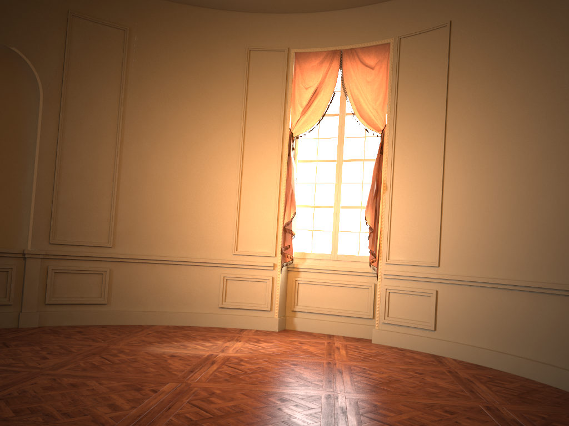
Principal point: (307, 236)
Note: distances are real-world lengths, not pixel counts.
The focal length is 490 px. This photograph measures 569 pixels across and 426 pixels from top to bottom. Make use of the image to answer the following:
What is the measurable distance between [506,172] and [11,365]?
15.6 feet

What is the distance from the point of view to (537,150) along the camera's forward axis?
4642 millimetres

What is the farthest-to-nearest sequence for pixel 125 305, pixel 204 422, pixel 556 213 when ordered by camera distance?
pixel 125 305
pixel 556 213
pixel 204 422

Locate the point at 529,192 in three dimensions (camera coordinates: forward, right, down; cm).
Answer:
(469, 211, -41)

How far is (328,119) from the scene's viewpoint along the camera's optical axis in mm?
6647

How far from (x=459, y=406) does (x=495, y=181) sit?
250 centimetres

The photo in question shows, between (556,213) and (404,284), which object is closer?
(556,213)

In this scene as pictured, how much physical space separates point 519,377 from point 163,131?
506cm

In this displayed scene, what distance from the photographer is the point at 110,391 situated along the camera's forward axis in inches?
131

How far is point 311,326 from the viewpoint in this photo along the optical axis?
257 inches

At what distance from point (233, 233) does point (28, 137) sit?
267 centimetres

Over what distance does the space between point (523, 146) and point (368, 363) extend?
2591 mm

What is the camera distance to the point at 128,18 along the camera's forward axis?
6.31 meters

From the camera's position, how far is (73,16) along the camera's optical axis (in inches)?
235

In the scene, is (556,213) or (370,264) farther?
(370,264)

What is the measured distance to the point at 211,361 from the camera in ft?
14.5

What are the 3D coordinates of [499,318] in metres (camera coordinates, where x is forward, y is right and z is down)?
(4.88, 1.91, 0.82)

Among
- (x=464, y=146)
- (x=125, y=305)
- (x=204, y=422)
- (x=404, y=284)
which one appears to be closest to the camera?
(x=204, y=422)

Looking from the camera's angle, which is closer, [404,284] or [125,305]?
[404,284]

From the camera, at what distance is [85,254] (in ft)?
19.7

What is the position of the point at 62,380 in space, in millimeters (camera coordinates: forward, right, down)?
(3546, -1761, 1042)

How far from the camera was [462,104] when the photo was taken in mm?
5445

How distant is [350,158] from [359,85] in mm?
935
